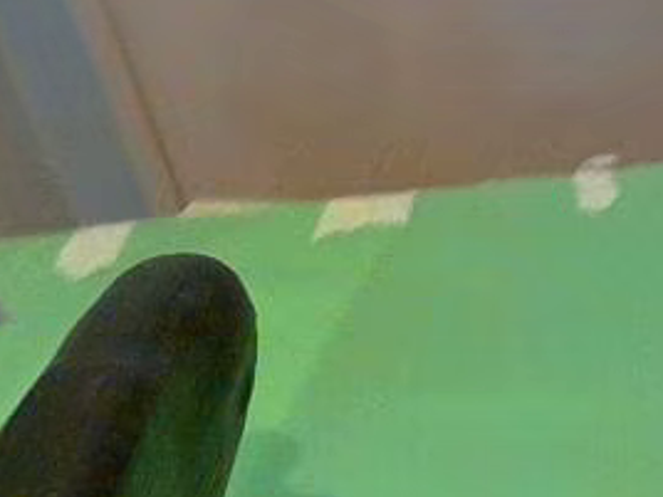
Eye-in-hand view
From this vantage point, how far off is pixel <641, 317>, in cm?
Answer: About 36.2 cm from the camera.
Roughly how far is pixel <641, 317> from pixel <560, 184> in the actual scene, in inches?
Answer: Close to 4.5 in.
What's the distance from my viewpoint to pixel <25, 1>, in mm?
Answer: Somewhere near 917 mm.
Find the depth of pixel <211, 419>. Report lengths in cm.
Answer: Depth: 9.0 cm.
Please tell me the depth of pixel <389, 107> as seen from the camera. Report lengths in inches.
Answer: Estimated at 34.1 in.
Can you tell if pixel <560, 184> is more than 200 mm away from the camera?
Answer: yes
